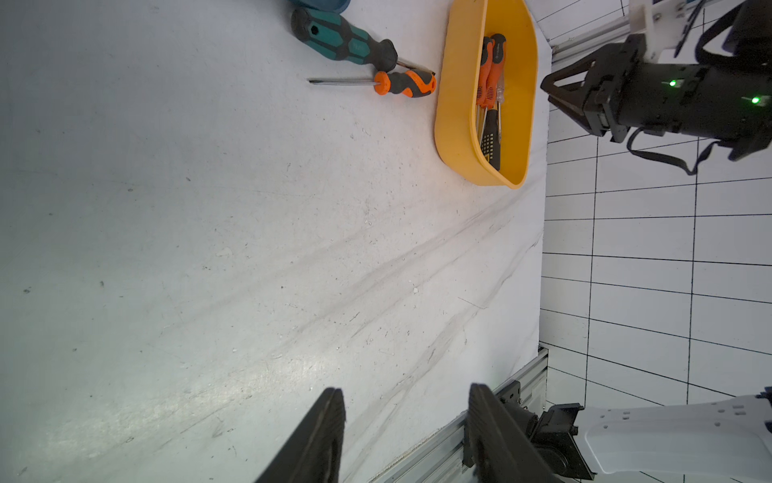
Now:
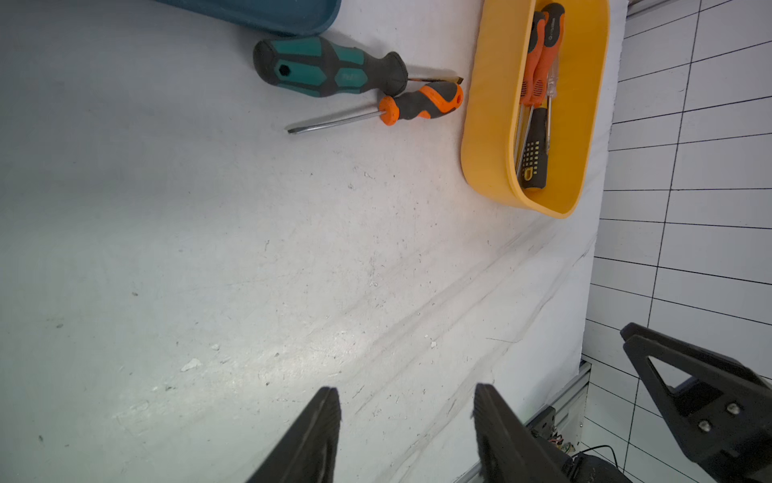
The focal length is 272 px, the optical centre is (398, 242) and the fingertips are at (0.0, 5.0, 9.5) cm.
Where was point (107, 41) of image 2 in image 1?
out of view
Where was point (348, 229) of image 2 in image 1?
[349, 171]
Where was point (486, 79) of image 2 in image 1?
[452, 75]
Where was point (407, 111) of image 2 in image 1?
[395, 85]
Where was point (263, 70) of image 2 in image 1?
[298, 29]
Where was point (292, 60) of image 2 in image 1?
[321, 24]
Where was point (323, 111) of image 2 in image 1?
[333, 74]
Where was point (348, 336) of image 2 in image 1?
[347, 262]
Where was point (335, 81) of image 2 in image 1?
[348, 47]
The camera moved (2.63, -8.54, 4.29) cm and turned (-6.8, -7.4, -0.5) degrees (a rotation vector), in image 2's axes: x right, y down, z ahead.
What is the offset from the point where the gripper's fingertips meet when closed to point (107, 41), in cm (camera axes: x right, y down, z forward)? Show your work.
Match in image 1: out of view, so can't triangulate
Estimated depth ≈ 12.3 cm
Right of the camera ≈ -13.3 cm
Down from the camera ≈ -8.5 cm
From the fingertips = (right, down, depth) - fingertips = (-13.3, -8.5, 12.3) - (0.0, 5.0, 9.5) = (-13.3, -13.5, 2.8) cm
Between the fingers? no
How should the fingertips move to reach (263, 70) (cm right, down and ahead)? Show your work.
Match in image 1: (298, 29)
Lens distortion: small, but non-square pixels can throw off triangulation
Estimated depth ≈ 14.7 cm
Right of the camera ≈ -7.4 cm
Down from the camera ≈ -8.7 cm
From the fingertips = (right, down, depth) - fingertips = (-7.4, -8.7, 14.7) - (0.0, 5.0, 9.5) = (-7.4, -13.7, 5.2) cm
Between the fingers? no
